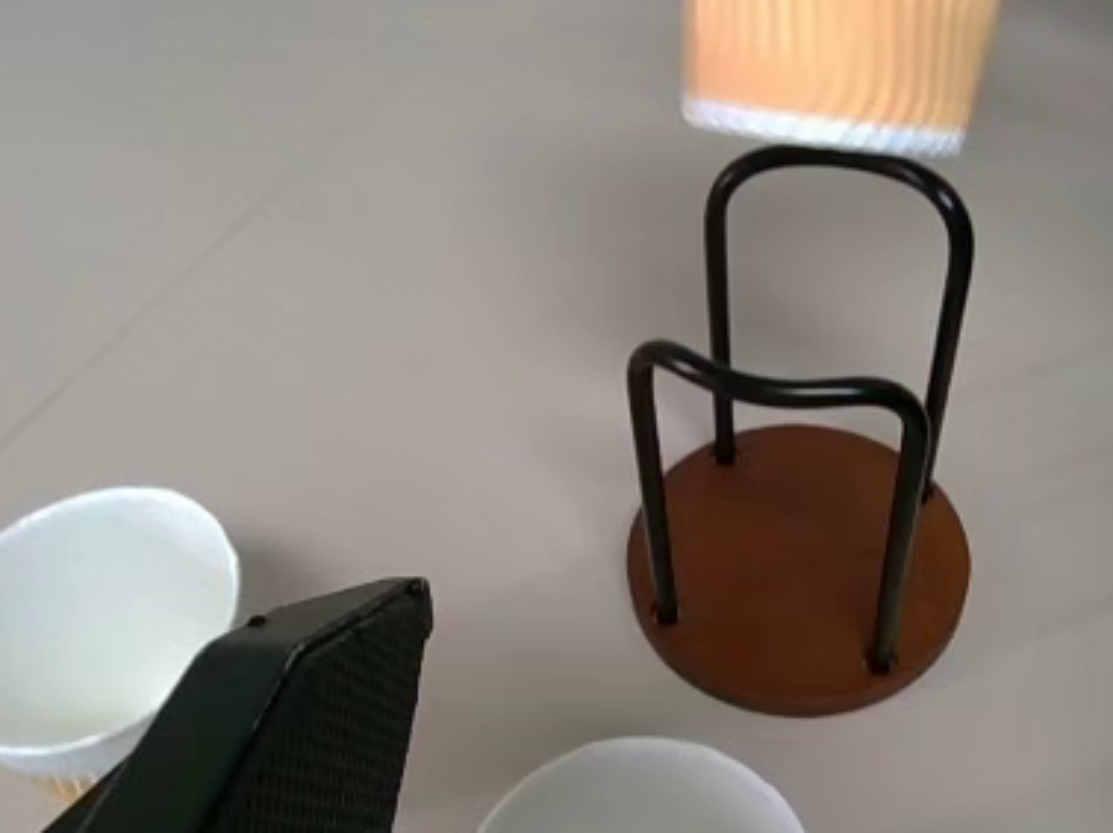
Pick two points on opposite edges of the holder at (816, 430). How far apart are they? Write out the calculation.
Actual size ≈ 7.2 cm
Edges: (633, 428), (939, 433)
Apparent size = √((939 − 633)² + (433 − 428)²) = 306 px
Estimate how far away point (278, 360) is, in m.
0.429
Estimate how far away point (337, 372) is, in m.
0.423
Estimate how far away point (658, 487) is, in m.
0.294
